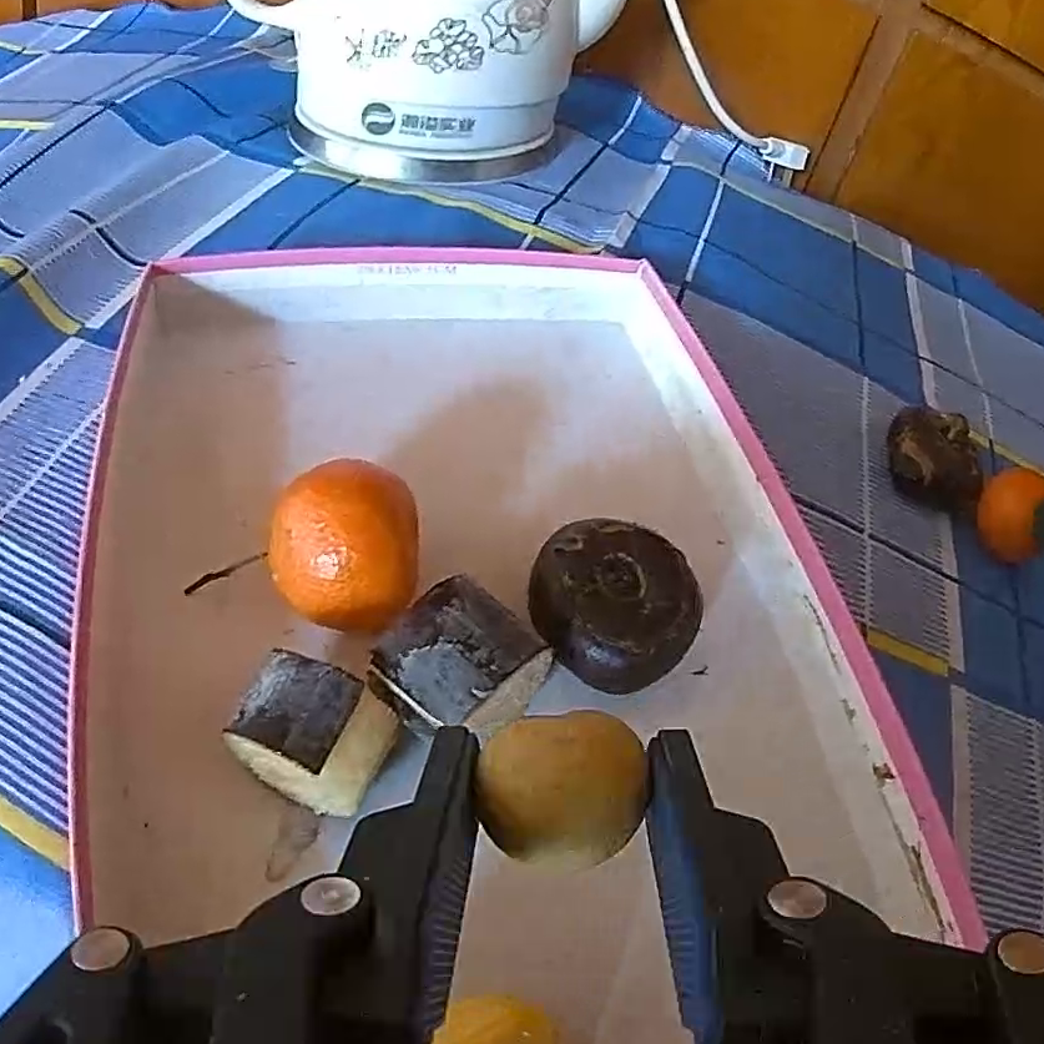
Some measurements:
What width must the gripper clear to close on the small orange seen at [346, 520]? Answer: Width-wise, the small orange seen at [346, 520] comes in at 3.5 cm.
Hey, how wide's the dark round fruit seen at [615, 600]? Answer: In reality, the dark round fruit seen at [615, 600] is 4.5 cm wide.
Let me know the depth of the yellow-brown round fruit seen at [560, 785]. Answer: The image puts the yellow-brown round fruit seen at [560, 785] at a depth of 10.6 cm.
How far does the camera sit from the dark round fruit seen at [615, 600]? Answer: The camera's distance to the dark round fruit seen at [615, 600] comes out to 18.7 cm.
